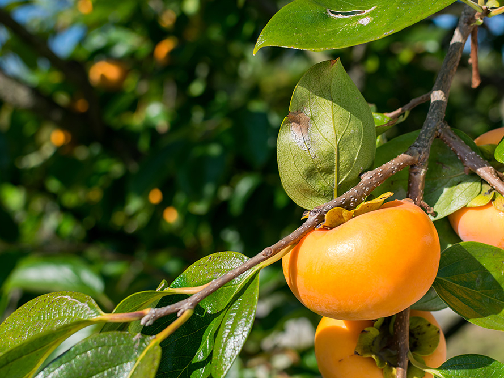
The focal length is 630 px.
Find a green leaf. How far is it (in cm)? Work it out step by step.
Location: (324, 136)
Edges: (312, 208), (338, 59)
Size in pixels = √((338 - 312)² + (208 - 59)²) = 151 px
Real size ≈ 7.9 cm
Depth = focal length × real size / size in pixels = 630 × 7.9 / 151 = 33.0 cm
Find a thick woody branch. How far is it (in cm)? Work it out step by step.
Location: (293, 237)
Edges: (143, 323), (415, 156)
Size in pixels = √((415 - 143)² + (323 - 156)²) = 319 px
Real size ≈ 15.7 cm
Depth = focal length × real size / size in pixels = 630 × 15.7 / 319 = 31.0 cm
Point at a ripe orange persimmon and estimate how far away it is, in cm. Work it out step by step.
Location: (366, 264)
Edges: (290, 288), (439, 240)
Size in pixels = √((439 - 290)² + (288 - 240)²) = 157 px
Real size ≈ 7.3 cm
Depth = focal length × real size / size in pixels = 630 × 7.3 / 157 = 29.3 cm
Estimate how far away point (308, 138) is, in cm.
32.9
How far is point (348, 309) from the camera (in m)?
0.295
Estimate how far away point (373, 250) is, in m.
0.287
